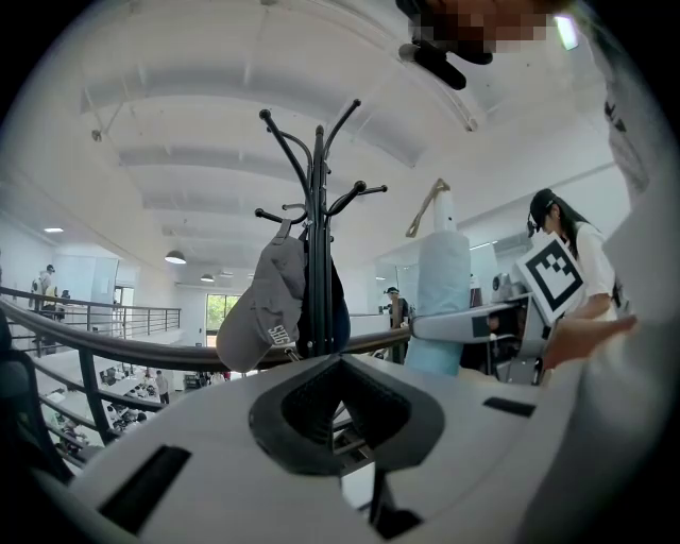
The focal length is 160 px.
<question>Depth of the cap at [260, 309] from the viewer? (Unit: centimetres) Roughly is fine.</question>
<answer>22 centimetres, roughly.</answer>
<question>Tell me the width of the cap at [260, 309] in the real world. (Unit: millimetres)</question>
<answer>Just about 93 millimetres.</answer>
